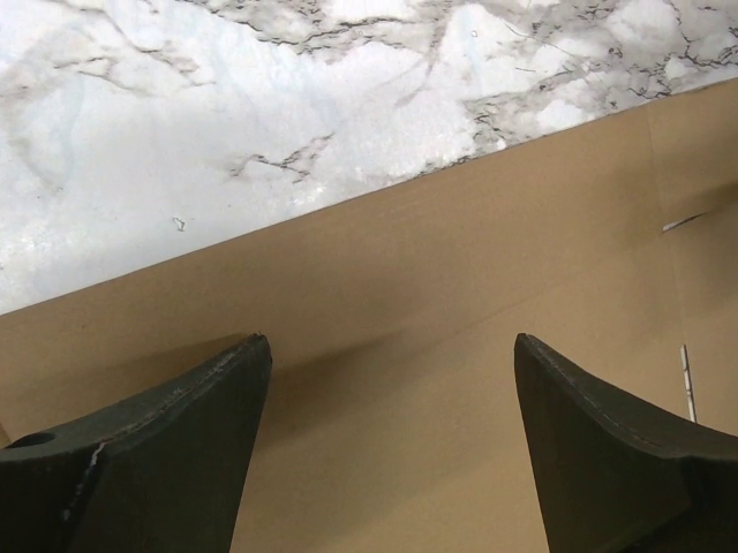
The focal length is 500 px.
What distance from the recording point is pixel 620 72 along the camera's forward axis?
204 millimetres

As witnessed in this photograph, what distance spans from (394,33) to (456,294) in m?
0.091

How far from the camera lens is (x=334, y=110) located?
0.522ft

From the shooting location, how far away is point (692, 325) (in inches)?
9.34

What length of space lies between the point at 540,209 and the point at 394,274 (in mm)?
68

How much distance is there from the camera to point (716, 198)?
236mm

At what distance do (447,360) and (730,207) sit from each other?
7.09 inches

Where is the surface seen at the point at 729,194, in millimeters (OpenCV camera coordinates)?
(185, -43, 240)

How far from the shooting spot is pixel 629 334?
0.220m

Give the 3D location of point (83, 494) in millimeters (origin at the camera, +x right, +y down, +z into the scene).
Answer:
(-37, 28, 67)

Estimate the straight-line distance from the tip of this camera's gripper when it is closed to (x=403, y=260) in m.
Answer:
0.036

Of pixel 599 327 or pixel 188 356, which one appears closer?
pixel 188 356

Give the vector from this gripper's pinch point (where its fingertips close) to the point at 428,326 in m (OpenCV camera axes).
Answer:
(0.015, -0.002, 0.030)

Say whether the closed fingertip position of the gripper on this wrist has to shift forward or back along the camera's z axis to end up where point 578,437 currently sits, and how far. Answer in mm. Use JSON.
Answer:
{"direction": "back", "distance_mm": 59}

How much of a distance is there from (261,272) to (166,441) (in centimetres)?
7.3

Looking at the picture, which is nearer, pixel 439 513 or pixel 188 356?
pixel 188 356

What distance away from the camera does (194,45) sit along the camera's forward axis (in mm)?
143

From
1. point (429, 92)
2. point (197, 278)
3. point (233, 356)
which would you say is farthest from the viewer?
point (429, 92)

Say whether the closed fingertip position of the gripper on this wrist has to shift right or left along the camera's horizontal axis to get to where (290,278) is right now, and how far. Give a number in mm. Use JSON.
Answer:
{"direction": "left", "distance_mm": 31}

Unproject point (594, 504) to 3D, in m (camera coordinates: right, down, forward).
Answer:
(0.039, 0.039, 0.082)

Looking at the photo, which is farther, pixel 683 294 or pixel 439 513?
pixel 683 294

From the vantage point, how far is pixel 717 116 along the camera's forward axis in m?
0.230

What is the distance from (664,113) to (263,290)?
19.4 cm

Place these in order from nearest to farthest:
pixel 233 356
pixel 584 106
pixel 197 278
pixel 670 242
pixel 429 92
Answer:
pixel 233 356
pixel 197 278
pixel 429 92
pixel 584 106
pixel 670 242

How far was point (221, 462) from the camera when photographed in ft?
0.371

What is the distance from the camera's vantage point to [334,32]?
0.157 meters

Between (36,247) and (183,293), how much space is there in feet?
0.120
